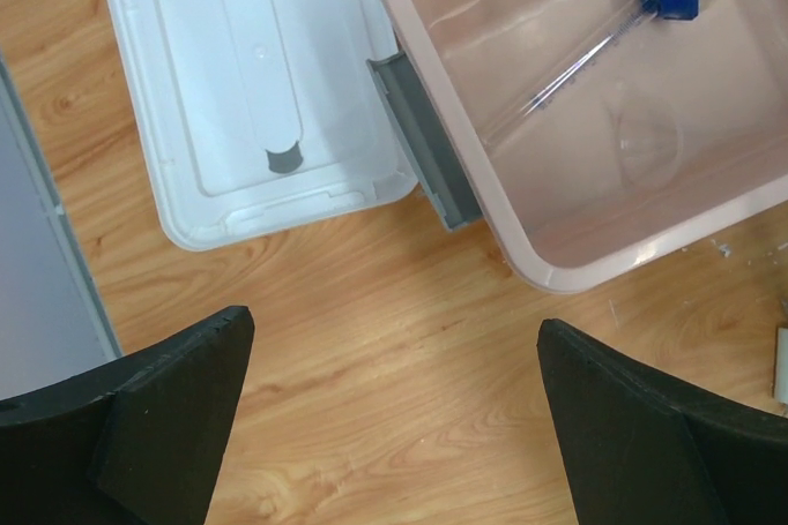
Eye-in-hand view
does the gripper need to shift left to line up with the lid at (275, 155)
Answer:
Yep.
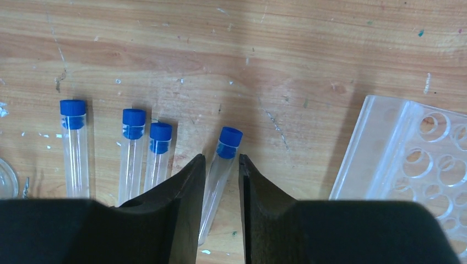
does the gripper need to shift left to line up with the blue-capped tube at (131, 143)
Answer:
Yep.
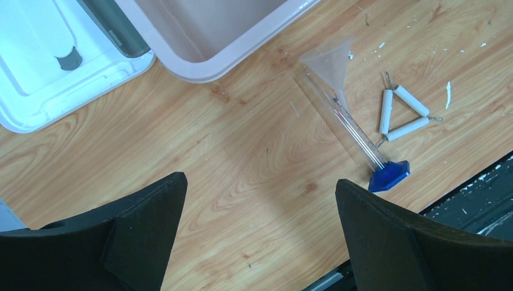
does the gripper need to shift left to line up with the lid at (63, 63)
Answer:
Yep.
